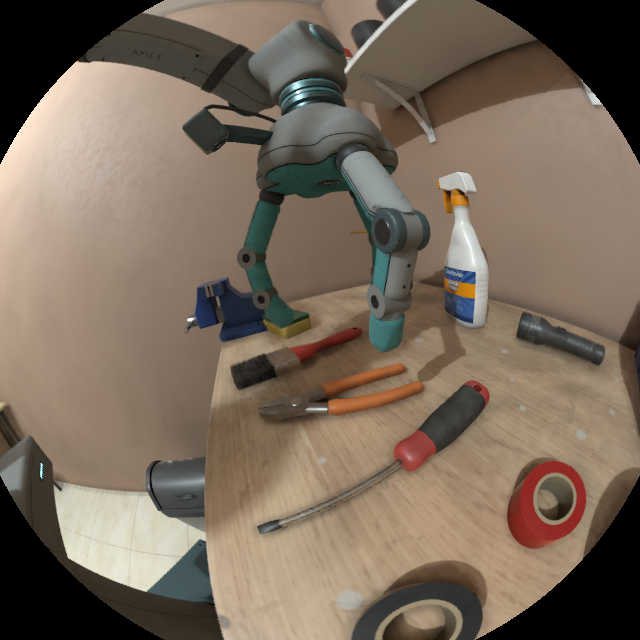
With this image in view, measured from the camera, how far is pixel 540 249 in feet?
0.838

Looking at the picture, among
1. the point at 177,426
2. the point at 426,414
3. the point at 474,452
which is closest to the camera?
the point at 474,452

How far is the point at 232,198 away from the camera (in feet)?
1.800

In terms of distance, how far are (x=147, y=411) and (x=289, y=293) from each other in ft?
2.480

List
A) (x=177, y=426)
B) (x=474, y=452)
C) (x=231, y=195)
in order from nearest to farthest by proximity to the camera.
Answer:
(x=474, y=452) → (x=231, y=195) → (x=177, y=426)

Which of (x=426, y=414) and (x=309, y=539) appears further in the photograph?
(x=426, y=414)

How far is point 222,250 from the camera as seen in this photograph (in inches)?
23.07

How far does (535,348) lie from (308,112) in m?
0.395

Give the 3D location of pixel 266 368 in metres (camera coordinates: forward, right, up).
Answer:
(0.275, -0.071, -0.065)

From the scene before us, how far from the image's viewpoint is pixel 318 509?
9.9 centimetres

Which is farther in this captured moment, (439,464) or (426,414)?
(426,414)

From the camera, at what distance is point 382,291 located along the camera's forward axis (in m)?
0.110

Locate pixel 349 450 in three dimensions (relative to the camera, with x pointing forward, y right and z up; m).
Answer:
(0.154, 0.024, -0.108)

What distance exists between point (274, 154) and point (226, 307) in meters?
0.397

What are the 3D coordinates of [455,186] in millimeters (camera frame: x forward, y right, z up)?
(257, 225, 221)

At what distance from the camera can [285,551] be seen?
0.248ft

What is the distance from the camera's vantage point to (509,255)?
13.27 inches

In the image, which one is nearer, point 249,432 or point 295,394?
point 249,432

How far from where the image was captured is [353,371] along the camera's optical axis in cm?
26.5

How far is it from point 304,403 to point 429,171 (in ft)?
2.189

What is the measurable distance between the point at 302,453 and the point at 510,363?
0.271m

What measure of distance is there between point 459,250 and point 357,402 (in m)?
0.294

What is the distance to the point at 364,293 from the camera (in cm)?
62.9
